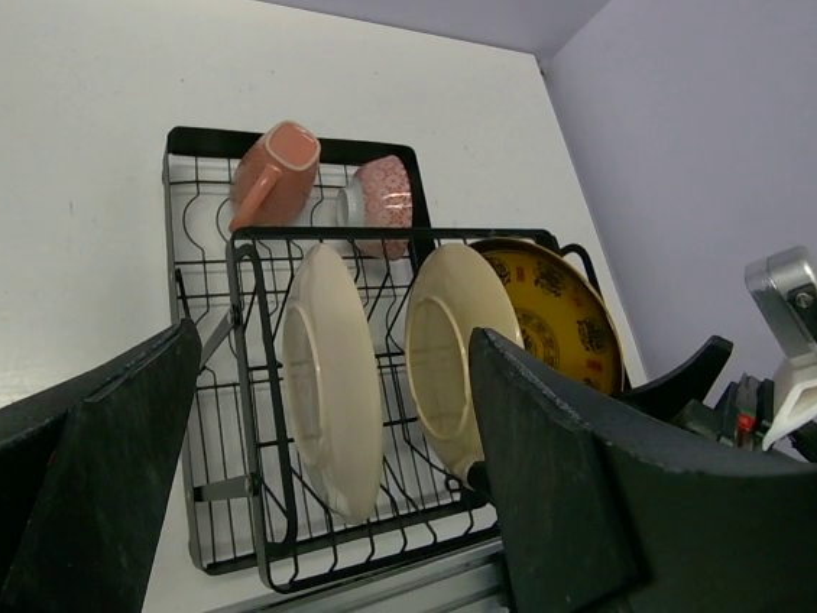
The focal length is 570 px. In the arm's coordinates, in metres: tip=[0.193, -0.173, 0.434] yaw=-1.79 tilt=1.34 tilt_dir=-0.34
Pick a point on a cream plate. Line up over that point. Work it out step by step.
Cream plate: at (330, 360)
Where the gripper would land: (133, 466)
Gap right in the picture ~ 0.046 m
Gap up in the picture ~ 0.026 m
Picture right, in the arm's axes = (cos(yaw), sin(yaw)) = (cos(-1.79), sin(-1.79)) = (-0.217, -0.976)
Picture up, in the arm's axes = (-sin(yaw), cos(yaw)) = (0.976, -0.217)
Move = gap right * picture right + gap up * picture up = 0.046 * (-0.217, -0.976) + 0.026 * (0.976, -0.217) = (0.015, -0.051) m
Target = tip + move = (0.193, -0.173) + (0.015, -0.051) = (0.208, -0.224) m
Distance to move = sqrt(0.015**2 + (-0.051)**2) = 0.053 m
Lined up already (within 0.02 m)? 0.053 >= 0.02, so no
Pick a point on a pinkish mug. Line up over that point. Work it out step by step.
Pinkish mug: at (275, 175)
Where the gripper would land: (133, 466)
Gap right in the picture ~ 0.070 m
Gap up in the picture ~ 0.251 m
Picture right, in the arm's axes = (cos(yaw), sin(yaw)) = (cos(-1.79), sin(-1.79)) = (-0.217, -0.976)
Picture up, in the arm's axes = (-sin(yaw), cos(yaw)) = (0.976, -0.217)
Move = gap right * picture right + gap up * picture up = 0.070 * (-0.217, -0.976) + 0.251 * (0.976, -0.217) = (0.230, -0.123) m
Target = tip + move = (0.193, -0.173) + (0.230, -0.123) = (0.423, -0.296) m
Distance to move = sqrt(0.230**2 + (-0.123)**2) = 0.261 m
Lined up already (within 0.02 m)? 0.261 >= 0.02, so no
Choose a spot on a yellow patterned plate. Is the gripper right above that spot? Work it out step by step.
Yellow patterned plate: at (567, 327)
Where the gripper would land: (133, 466)
Gap right in the picture ~ 0.207 m
Gap up in the picture ~ 0.069 m
Picture right, in the arm's axes = (cos(yaw), sin(yaw)) = (cos(-1.79), sin(-1.79)) = (-0.217, -0.976)
Picture up, in the arm's axes = (-sin(yaw), cos(yaw)) = (0.976, -0.217)
Move = gap right * picture right + gap up * picture up = 0.207 * (-0.217, -0.976) + 0.069 * (0.976, -0.217) = (0.022, -0.217) m
Target = tip + move = (0.193, -0.173) + (0.022, -0.217) = (0.215, -0.390) m
Distance to move = sqrt(0.022**2 + (-0.217)**2) = 0.218 m
Lined up (within 0.02 m)? 0.218 >= 0.02, so no
